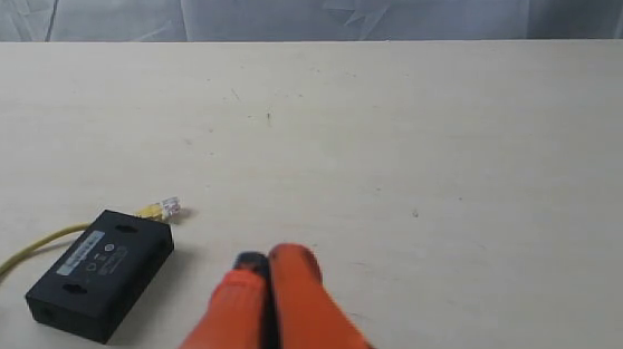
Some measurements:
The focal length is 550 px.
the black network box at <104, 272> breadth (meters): 0.06
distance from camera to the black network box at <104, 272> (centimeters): 35
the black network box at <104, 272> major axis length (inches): 3
